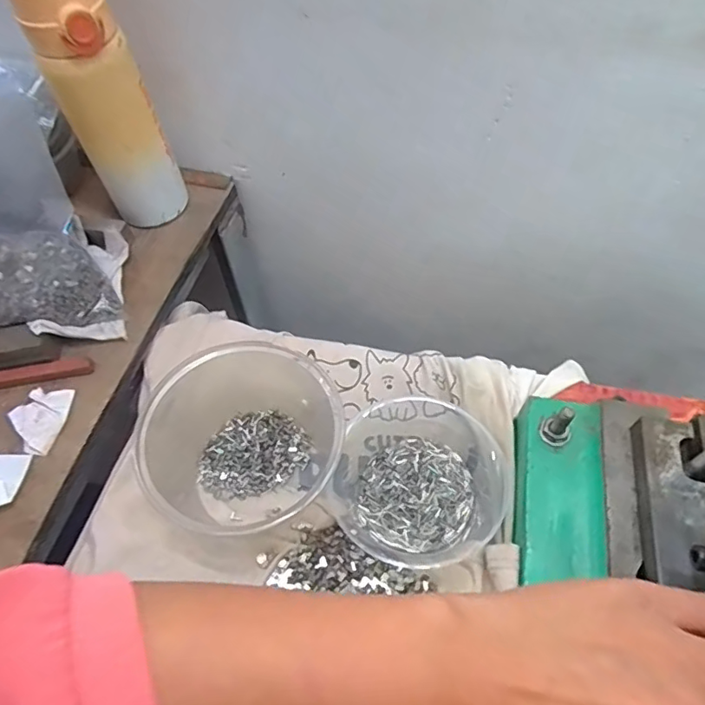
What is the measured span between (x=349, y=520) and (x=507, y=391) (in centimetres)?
16.7

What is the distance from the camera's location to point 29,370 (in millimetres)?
435

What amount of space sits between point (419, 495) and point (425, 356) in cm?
13.0

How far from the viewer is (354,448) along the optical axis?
443mm

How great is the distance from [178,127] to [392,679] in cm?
47.2

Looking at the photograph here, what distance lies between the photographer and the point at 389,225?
61.0cm

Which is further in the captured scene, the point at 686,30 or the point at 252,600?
the point at 686,30

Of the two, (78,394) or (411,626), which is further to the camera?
(78,394)

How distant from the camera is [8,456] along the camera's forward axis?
406 mm

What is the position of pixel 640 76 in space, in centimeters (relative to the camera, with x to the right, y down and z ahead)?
(19.9, -19.1, 36.8)

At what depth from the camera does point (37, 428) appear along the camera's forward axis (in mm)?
416

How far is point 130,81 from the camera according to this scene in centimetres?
41.8

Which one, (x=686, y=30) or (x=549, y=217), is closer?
(x=686, y=30)

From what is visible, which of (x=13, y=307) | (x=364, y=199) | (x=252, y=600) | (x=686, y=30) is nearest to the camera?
(x=252, y=600)

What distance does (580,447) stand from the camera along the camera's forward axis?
14.91 inches

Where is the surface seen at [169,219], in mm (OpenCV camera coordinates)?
(-187, -136, 537)

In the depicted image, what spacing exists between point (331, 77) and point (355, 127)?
0.054 metres

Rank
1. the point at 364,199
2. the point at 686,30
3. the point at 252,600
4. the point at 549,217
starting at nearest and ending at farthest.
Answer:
the point at 252,600, the point at 686,30, the point at 549,217, the point at 364,199

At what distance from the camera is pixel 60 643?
0.191 meters

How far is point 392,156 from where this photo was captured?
535mm

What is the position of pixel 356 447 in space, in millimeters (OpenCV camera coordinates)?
(3, 77, 444)

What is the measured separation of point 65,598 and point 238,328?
334 mm

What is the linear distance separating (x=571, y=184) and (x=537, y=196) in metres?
0.032
